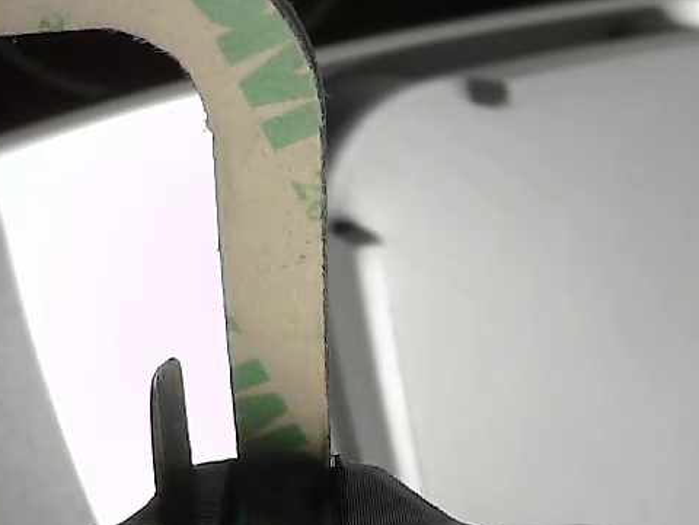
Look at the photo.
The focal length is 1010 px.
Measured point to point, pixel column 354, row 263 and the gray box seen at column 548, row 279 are 6.3 cm apart.
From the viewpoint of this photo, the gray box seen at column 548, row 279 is 29.1 cm away.
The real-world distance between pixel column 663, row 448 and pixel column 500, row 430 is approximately 7.2 cm.
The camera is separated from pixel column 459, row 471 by 29.6 cm.
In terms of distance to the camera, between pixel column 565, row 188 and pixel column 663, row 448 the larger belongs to pixel column 663, row 448.
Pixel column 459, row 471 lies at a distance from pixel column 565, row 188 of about 9.0 cm.
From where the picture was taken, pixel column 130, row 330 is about 29.5 cm away.
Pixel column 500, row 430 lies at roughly 29.9 cm from the camera.
